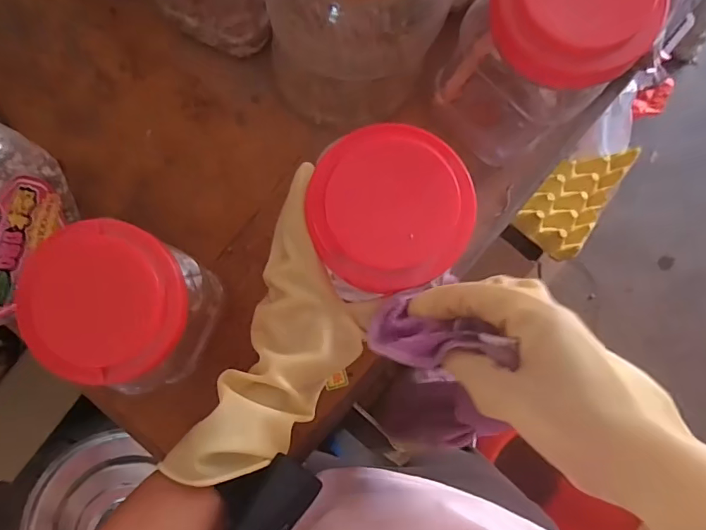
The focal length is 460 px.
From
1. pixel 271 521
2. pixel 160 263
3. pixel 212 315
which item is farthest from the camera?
pixel 212 315

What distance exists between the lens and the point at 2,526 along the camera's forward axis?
1.032m

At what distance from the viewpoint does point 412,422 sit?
373mm

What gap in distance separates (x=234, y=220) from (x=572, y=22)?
318 mm

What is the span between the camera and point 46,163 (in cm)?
37.3

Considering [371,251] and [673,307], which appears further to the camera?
[673,307]

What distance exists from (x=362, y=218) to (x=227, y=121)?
9.53 inches

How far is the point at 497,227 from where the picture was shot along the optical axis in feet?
1.655

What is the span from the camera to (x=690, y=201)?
55.51 inches

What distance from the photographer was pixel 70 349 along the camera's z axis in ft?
0.940

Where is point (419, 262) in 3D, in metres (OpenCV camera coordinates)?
(0.042, 0.000, 0.324)

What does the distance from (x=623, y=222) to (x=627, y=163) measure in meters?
0.468

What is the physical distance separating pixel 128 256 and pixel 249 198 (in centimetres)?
19.5

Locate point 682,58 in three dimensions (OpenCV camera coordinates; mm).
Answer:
(858, -535, 1444)

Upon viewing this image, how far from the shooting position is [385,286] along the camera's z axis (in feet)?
1.059

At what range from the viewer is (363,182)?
327 mm

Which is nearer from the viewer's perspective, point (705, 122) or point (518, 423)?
point (518, 423)

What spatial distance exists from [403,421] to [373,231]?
6.63 inches

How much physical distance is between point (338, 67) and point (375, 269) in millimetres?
161

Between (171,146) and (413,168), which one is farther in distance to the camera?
(171,146)

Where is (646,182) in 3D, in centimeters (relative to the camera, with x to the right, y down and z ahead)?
(76.7, -20.7, 139.2)

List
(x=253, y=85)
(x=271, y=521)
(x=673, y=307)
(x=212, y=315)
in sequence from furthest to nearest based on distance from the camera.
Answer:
(x=673, y=307) > (x=253, y=85) > (x=212, y=315) > (x=271, y=521)

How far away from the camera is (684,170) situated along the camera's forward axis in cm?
143.0
